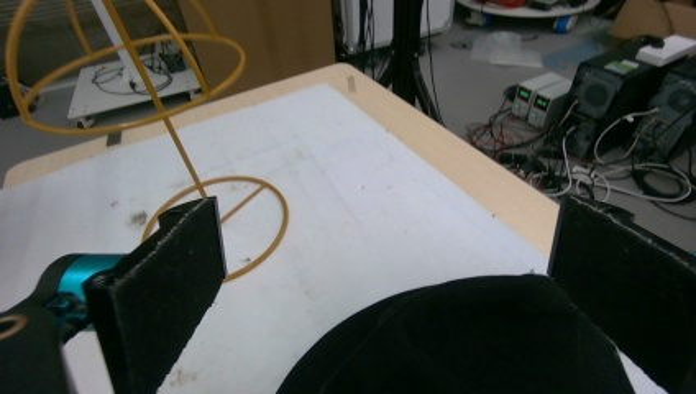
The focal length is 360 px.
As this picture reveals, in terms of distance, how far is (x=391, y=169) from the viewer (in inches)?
17.02

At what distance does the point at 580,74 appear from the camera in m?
1.309

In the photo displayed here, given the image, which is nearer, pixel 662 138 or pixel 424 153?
pixel 424 153

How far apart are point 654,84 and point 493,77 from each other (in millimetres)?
848

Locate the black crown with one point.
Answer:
[460, 340]

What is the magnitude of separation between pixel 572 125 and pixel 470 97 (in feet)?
1.945

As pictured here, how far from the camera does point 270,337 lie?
0.944 feet

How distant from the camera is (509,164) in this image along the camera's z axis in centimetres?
141.7

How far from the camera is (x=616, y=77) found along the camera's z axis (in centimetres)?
120.2

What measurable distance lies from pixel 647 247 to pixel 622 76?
1.487m

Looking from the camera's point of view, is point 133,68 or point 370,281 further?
point 133,68

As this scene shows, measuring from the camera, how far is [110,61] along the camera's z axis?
2283 millimetres

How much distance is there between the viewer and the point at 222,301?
31.7 centimetres

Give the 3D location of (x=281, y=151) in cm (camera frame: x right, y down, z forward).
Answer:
(-8.9, -6.2, 48.3)

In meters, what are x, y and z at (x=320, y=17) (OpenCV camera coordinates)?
(-0.141, -0.978, 1.926)

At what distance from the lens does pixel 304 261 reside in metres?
0.341

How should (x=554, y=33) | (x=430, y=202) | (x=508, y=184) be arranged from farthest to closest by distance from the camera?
(x=554, y=33) > (x=508, y=184) > (x=430, y=202)

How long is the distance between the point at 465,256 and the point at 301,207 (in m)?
0.180
